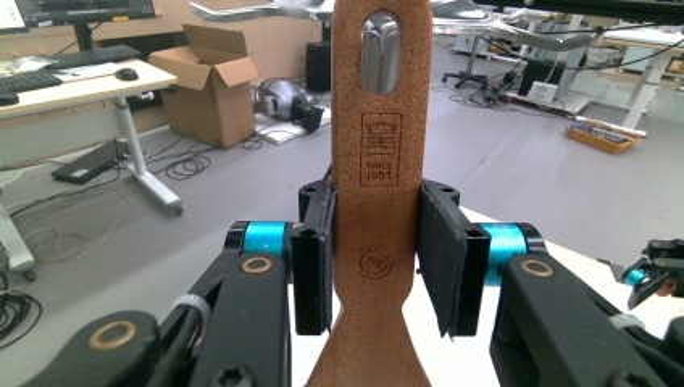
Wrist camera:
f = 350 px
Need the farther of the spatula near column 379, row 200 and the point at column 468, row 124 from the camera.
the point at column 468, row 124
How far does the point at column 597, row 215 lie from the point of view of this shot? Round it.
~1.9 m
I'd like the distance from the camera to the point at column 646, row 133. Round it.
~2.8 m
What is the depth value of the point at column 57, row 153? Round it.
~2.1 m
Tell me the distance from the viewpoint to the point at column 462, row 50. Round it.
~5.4 m
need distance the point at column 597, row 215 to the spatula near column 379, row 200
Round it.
~2.2 m
